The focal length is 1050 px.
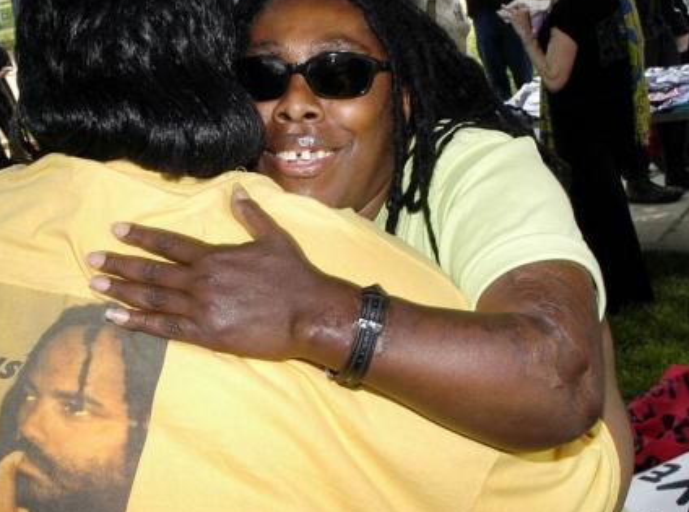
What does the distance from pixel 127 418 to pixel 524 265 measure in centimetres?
57

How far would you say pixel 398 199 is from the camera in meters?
1.88

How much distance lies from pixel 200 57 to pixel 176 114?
0.29 feet

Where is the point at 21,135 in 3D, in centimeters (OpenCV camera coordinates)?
(-47, -18, 153)

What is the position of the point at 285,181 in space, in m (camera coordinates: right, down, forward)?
(-0.11, -0.14, 1.91)

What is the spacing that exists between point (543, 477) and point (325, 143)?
32.4 inches

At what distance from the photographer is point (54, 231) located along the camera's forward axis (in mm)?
1197

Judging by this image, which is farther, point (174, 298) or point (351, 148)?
point (351, 148)

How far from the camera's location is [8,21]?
42617 millimetres

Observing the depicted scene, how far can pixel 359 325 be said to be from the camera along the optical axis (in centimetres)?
117

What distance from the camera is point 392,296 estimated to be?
1.22 metres

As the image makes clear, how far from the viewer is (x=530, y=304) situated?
51.2 inches

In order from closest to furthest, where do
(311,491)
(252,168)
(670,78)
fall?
(311,491) < (252,168) < (670,78)

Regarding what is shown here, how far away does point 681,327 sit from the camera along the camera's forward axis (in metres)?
5.11

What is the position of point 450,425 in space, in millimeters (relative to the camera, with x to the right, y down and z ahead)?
(119, 188, 1184)

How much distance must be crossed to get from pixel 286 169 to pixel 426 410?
81 cm

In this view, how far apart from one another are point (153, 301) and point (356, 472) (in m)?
0.28

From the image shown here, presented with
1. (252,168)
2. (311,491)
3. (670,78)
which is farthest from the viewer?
(670,78)

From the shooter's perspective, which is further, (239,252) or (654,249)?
(654,249)

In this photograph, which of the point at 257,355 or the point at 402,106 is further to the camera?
the point at 402,106

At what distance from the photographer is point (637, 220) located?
22.0 ft

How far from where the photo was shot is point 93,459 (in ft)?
3.60

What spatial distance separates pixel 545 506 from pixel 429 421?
214 mm
